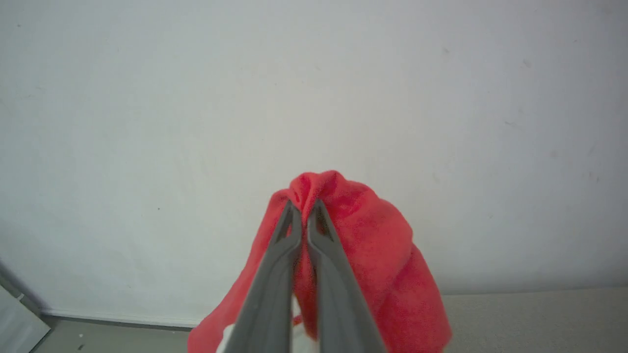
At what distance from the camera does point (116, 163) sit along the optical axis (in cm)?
59.2

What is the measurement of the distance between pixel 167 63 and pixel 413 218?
57.9 centimetres

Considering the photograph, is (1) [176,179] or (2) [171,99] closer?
(2) [171,99]

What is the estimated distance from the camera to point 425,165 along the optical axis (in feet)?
1.487

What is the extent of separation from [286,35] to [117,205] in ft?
2.137

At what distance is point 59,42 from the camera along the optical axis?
0.462m

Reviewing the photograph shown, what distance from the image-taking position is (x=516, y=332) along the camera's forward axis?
0.417 metres

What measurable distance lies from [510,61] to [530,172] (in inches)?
7.94

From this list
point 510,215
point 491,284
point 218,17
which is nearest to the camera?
point 218,17

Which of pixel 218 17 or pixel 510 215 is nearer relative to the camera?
pixel 218 17

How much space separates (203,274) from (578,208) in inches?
36.26

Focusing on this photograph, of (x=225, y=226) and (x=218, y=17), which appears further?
(x=225, y=226)

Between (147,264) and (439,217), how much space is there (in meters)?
0.786

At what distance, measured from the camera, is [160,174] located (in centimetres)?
58.2

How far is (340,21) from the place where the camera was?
376 mm

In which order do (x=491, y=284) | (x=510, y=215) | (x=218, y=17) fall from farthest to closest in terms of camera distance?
(x=491, y=284), (x=510, y=215), (x=218, y=17)

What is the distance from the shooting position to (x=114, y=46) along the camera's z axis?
456 mm

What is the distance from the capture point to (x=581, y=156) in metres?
0.391

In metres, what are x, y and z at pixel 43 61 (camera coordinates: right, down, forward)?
(-0.579, -0.236, 0.492)

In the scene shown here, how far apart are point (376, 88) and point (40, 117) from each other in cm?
79.7

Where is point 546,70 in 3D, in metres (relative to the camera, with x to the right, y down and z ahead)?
(0.354, -0.150, 0.350)

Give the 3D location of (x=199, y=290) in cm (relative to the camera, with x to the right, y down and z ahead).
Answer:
(-34.8, 37.4, 74.6)

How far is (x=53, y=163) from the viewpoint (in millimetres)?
635
